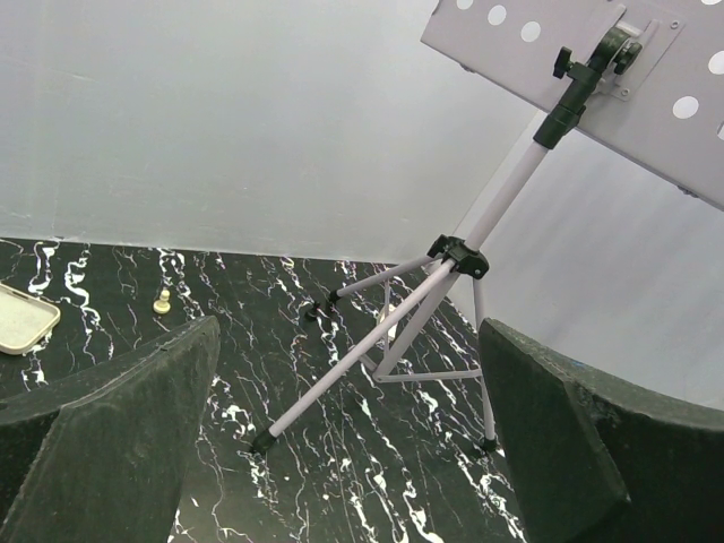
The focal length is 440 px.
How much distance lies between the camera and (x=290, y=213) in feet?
2.603

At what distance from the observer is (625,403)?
7.8 cm

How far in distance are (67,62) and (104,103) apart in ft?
0.184

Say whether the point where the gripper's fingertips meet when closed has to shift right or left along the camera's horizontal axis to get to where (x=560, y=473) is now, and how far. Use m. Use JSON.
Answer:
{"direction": "right", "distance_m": 0.045}

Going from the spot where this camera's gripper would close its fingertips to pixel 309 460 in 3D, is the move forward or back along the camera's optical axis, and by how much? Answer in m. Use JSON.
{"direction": "forward", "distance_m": 0.373}

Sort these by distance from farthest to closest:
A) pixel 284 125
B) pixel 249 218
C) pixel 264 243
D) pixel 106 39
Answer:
1. pixel 264 243
2. pixel 249 218
3. pixel 284 125
4. pixel 106 39

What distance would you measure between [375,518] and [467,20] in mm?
576

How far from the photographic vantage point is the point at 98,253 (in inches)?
25.06

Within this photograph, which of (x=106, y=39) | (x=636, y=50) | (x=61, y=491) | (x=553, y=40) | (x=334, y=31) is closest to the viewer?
(x=61, y=491)

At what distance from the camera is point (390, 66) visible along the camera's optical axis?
0.702m

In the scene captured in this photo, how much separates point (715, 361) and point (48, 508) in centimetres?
81.1

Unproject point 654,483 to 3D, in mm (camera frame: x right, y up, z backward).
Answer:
(44, -30, -64)

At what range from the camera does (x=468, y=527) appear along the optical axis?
546 mm

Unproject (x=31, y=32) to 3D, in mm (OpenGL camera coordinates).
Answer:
(-349, 263, -474)

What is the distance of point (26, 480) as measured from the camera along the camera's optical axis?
0.204ft

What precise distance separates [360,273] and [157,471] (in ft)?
2.696

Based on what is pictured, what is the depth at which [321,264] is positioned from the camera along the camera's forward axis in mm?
886

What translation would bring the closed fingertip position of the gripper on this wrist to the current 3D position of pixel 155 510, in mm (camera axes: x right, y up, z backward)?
(-45, -37, 46)

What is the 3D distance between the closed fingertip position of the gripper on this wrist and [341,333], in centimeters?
59.4

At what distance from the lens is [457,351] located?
852mm

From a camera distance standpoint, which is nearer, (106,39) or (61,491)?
(61,491)

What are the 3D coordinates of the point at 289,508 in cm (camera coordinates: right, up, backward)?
(-6.9, -24.8, -46.7)

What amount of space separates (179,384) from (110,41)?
55.1 cm

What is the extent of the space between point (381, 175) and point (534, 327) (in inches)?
16.52

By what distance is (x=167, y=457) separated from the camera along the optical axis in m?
0.110

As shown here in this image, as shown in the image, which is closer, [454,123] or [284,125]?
[284,125]

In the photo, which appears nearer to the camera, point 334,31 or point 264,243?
point 334,31
